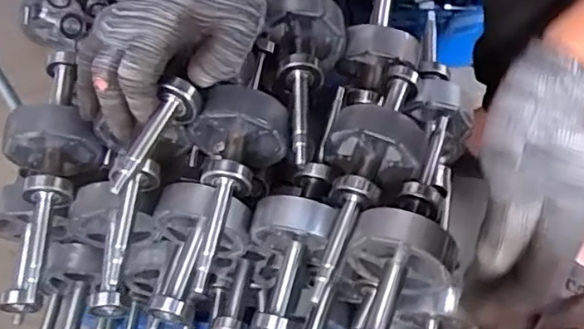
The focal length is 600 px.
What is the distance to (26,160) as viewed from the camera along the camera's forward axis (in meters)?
0.51

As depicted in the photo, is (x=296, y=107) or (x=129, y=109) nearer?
(x=129, y=109)

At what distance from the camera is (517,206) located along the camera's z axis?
33.3cm

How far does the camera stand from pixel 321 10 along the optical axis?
497 millimetres

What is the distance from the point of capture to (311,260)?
486 mm

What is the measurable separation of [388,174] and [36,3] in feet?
1.82

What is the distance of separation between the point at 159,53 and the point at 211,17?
0.04m

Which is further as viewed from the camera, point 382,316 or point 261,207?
point 261,207

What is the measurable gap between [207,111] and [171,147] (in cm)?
5.9

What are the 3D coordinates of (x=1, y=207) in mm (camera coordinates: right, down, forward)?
(-245, 36, 509)

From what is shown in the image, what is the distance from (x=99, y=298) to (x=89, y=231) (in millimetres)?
71

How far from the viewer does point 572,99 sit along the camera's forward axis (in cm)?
33.0

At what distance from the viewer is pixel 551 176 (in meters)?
0.32

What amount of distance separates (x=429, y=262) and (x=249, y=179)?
0.470 ft

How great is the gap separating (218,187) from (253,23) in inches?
4.86

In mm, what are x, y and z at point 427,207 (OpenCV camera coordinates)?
(103, 33, 461)

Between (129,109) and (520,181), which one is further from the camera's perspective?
(129,109)

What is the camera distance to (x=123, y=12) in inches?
16.58

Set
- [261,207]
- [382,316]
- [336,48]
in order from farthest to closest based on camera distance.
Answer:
[336,48], [261,207], [382,316]

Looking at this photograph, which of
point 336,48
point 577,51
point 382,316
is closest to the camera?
point 577,51

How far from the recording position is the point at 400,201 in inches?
18.33

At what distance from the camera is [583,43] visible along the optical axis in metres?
0.33

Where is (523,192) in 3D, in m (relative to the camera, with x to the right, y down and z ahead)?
(0.126, 0.015, 0.329)
